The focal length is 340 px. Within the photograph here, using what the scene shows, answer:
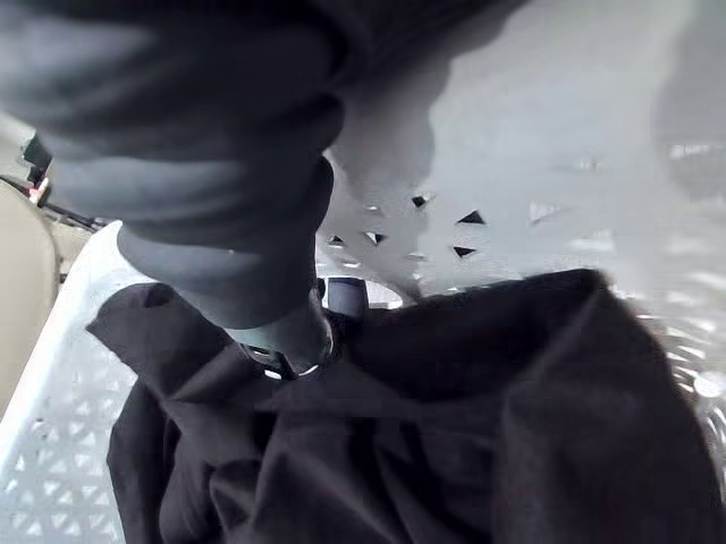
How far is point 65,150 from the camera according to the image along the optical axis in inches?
1.74

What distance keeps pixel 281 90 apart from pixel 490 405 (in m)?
0.081

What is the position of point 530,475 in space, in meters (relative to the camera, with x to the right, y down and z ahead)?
(0.038, 0.041, 0.072)

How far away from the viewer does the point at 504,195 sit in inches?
2.77

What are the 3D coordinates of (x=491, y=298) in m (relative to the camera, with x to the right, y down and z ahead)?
(0.039, 0.004, 0.096)

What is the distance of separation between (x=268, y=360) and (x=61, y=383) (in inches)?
5.39

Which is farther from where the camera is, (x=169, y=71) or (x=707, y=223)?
(x=707, y=223)

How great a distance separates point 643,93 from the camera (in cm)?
4.8

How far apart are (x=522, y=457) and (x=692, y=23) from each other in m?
0.079

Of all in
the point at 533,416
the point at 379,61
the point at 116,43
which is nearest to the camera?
the point at 116,43

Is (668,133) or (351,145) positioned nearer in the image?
(668,133)

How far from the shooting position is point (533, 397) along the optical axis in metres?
0.081

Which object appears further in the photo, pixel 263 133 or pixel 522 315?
pixel 522 315

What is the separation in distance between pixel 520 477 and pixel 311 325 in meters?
0.058

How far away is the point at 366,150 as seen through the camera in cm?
7.2

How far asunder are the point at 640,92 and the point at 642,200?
2.2cm

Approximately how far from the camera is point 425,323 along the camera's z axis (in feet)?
0.339

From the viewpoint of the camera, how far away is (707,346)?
0.092 m

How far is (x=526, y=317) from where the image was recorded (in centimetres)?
8.9

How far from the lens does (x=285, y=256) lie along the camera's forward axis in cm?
6.0

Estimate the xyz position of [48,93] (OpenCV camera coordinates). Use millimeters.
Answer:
(-33, -21, 37)

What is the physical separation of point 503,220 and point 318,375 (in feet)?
0.221

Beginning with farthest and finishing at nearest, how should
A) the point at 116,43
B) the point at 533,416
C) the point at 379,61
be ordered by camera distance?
the point at 533,416
the point at 379,61
the point at 116,43
